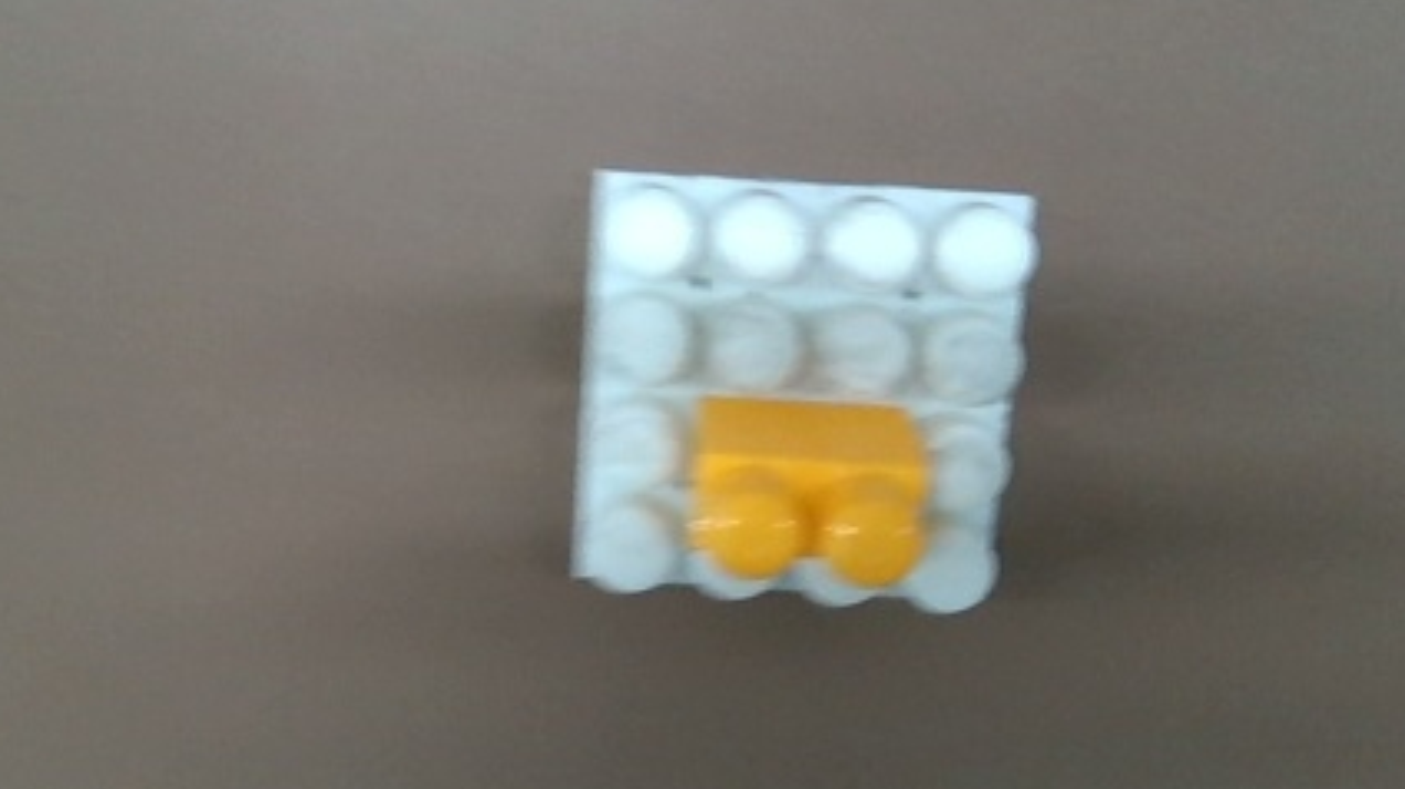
Report the depth value at the yellow block. (Unit: millimetres) Leave out the unit. -> 352
In the real world, how wide is the yellow block? (Unit: millimetres) Leave out the unit. -> 64
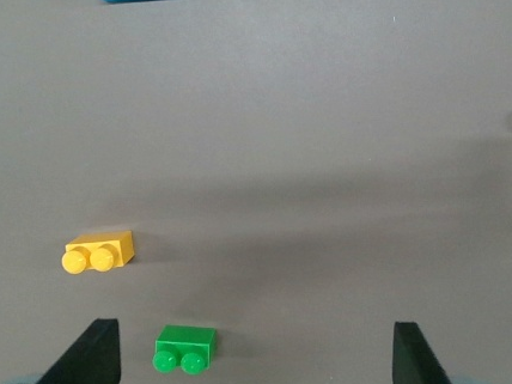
Report the depth value at the green brick. (Unit: millimetres) Leave out the unit. -> 526
In the real world, how wide is the green brick? (Unit: millimetres) Leave out the unit. -> 68
